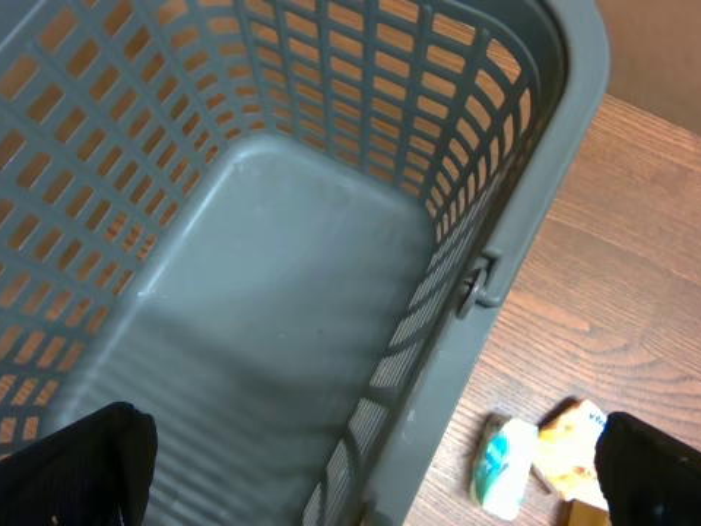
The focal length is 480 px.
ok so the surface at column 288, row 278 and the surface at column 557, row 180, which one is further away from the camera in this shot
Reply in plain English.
The surface at column 288, row 278 is the more distant one.
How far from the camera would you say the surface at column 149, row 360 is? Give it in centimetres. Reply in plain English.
About 44.7cm from the camera.
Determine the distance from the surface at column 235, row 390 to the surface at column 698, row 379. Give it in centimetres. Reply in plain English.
Roughly 43.3cm in a straight line.
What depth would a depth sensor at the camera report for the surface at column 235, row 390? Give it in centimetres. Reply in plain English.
Close to 43.6cm.
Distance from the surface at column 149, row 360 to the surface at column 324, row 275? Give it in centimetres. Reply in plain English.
Close to 18.0cm.
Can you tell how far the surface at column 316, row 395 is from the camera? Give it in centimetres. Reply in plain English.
About 43.2cm from the camera.
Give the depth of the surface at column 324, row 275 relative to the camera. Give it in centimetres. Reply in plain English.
About 46.3cm.
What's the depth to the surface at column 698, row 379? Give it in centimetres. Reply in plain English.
Looks like 43.0cm.
